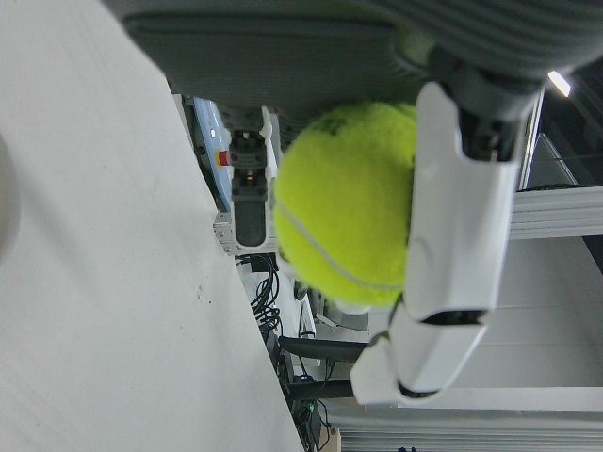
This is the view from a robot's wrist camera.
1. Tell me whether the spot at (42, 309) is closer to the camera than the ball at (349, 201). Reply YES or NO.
NO
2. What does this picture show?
A robot gripper holds a yellow-green tennis ball above a white surface, with cables and equipment in the background.
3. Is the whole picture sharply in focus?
No, the nearby gripper parts look somewhat blurry.
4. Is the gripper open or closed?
The gripper is partly closed, with its fingers around a ball.
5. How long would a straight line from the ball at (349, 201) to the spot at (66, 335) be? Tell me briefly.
distance from the ball at (349, 201) to the spot at (66, 335) is roughly 33.8 cm
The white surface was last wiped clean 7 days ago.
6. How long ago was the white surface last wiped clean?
It was last wiped clean 7 days ago.
